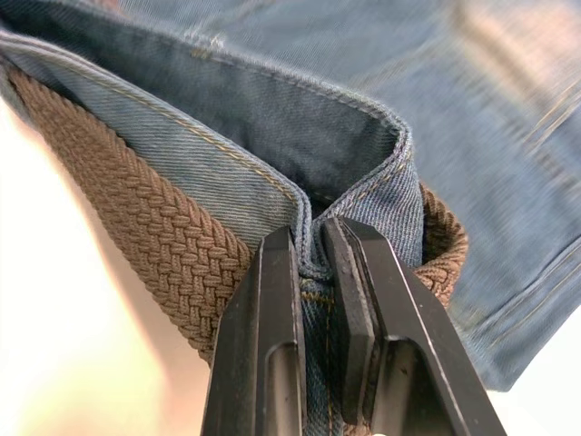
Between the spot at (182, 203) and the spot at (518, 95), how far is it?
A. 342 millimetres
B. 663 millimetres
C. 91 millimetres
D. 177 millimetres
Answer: D
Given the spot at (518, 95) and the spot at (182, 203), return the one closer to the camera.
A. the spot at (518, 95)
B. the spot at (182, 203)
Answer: B
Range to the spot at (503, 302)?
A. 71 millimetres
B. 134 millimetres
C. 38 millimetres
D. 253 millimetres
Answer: B
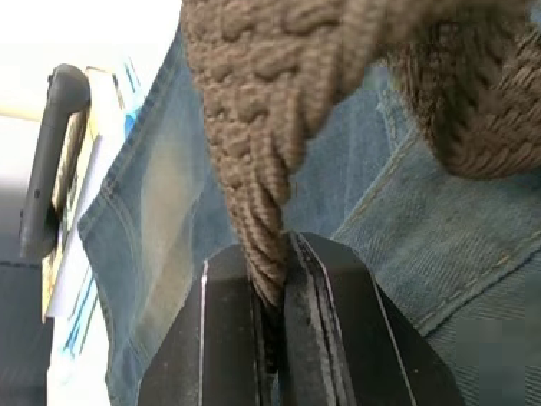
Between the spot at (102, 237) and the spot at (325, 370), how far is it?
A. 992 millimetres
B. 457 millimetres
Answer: B
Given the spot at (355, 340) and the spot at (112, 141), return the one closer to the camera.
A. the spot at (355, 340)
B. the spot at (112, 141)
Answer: A
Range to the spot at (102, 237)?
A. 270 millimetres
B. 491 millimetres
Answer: B
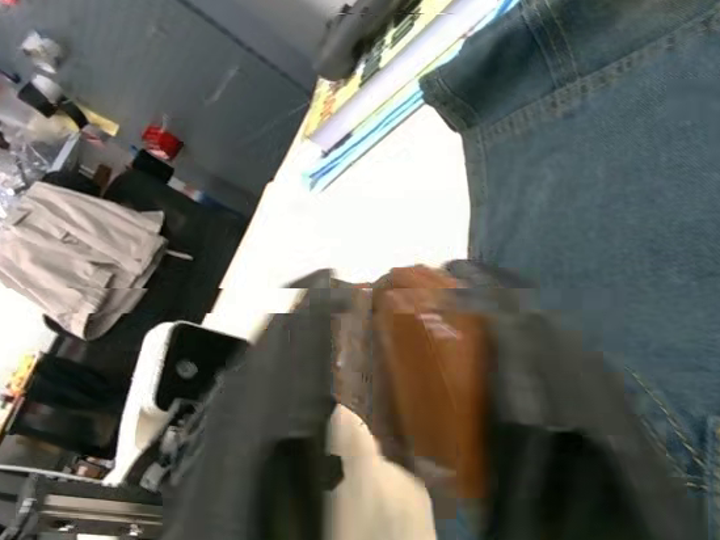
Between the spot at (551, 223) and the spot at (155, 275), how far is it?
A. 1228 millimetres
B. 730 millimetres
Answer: A
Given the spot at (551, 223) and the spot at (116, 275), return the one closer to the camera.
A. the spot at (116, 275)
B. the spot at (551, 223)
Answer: B
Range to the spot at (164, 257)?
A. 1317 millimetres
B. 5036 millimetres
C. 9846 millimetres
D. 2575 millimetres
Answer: A
